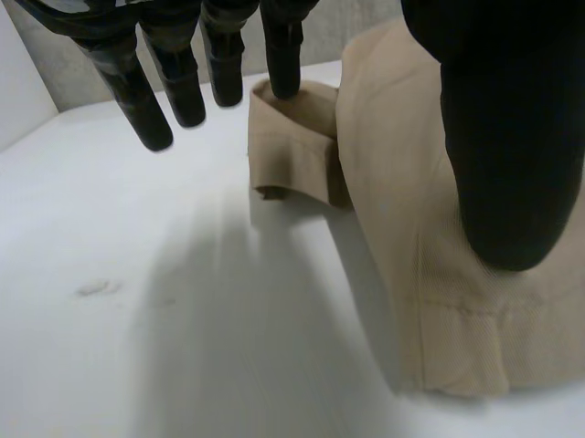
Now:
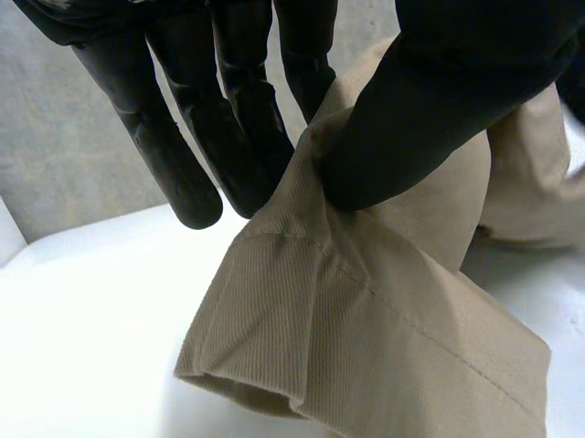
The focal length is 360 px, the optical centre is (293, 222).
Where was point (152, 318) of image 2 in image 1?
[168, 166]
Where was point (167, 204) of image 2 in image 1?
hidden
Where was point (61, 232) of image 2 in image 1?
[90, 105]
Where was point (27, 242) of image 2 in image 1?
[59, 110]
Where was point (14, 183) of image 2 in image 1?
[43, 47]
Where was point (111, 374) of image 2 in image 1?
[126, 201]
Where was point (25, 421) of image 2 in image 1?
[50, 226]
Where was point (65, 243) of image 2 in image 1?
[93, 112]
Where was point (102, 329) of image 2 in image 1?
[121, 172]
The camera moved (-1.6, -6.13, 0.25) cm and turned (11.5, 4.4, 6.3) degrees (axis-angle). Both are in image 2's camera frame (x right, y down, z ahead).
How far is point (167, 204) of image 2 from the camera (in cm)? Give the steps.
In image 1: hidden, so can't triangulate
Depth by eye ≈ 69.6 cm
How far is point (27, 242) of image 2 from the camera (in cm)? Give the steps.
In image 1: (59, 110)
Lens distortion: small
Corrected for the turn = (59, 110) rotated by (-11.5, -4.4, -6.3) degrees = (19, 209)
Shift in y = 209 - 242 = -33 px
Pixels from centre = 209 - 222 = -13 px
Depth = (focal length * move down - pixels from centre * move ahead) / shift = (360 * (-6.13) - (-13) * 0.25) / (-33) = (-2206.8 - (-3.25)) / (-33) = -2203.55 / (-33) = 66.8 cm
